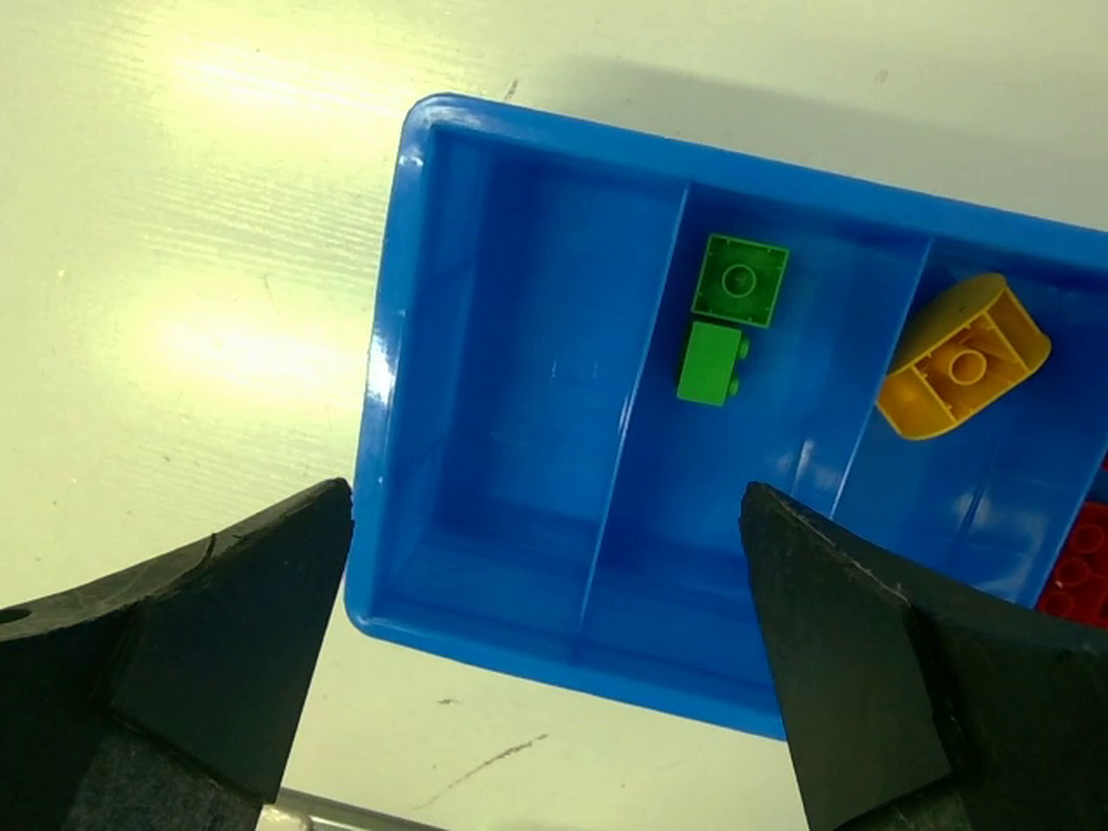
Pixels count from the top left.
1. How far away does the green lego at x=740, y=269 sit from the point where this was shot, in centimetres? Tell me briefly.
I'd estimate 27.2 centimeters.
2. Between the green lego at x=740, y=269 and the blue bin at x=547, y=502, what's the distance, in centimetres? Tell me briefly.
Estimated: 14.0 centimeters.
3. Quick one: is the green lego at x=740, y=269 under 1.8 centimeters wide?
Nope.
